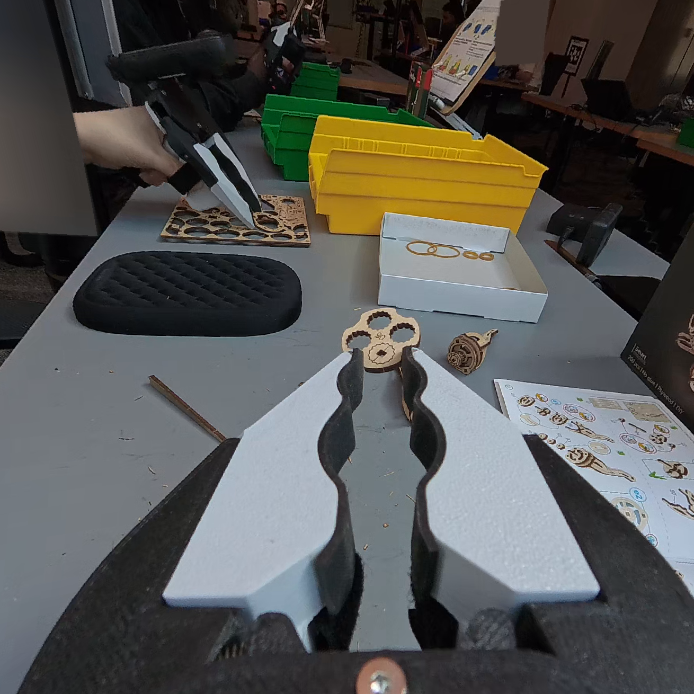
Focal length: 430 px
distance between the surface at (x=62, y=265) and the surface at (x=52, y=263): 1.6 centimeters
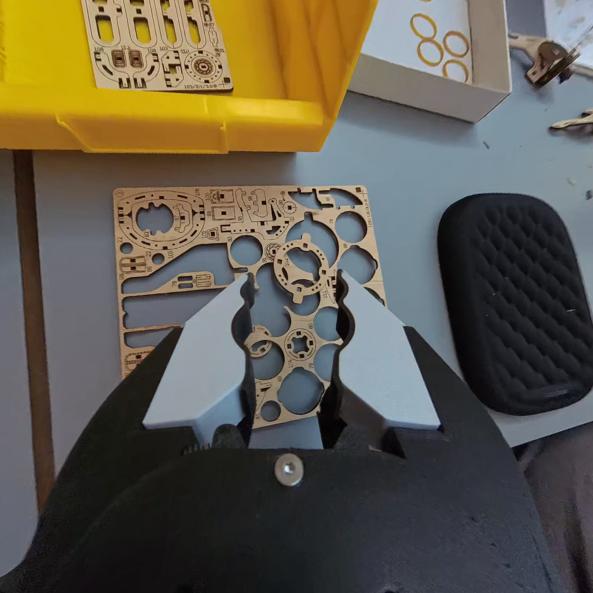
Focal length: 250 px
distance between the surface at (x=515, y=15) and the surface at (x=119, y=10): 39.2 centimeters
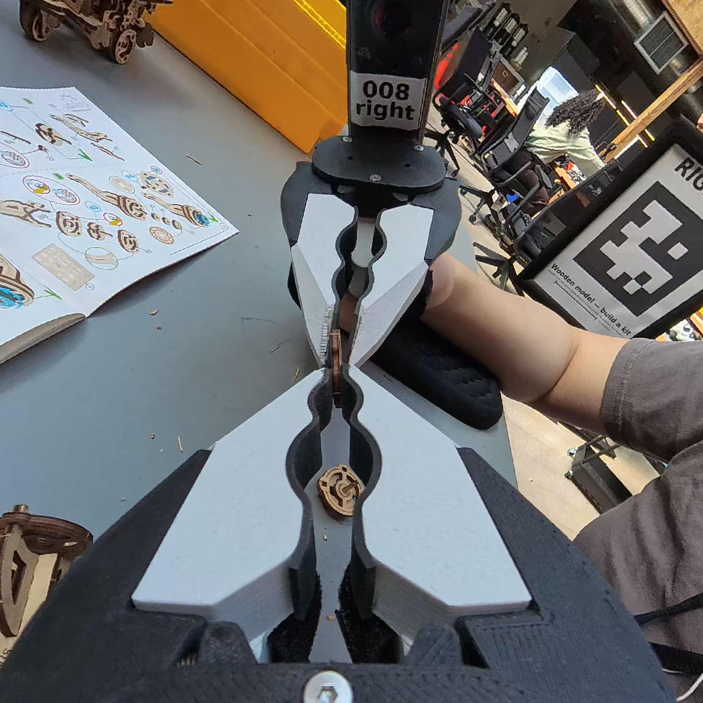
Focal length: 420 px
distance between the surface at (x=152, y=255) and the surface at (x=507, y=247): 400.5 centimeters
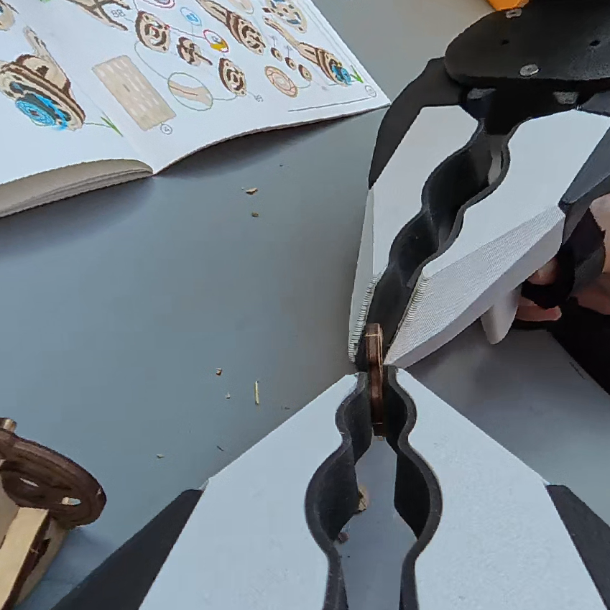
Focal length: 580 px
distance between the surface at (x=108, y=327) and the surface at (x=202, y=323): 2.7 centimeters
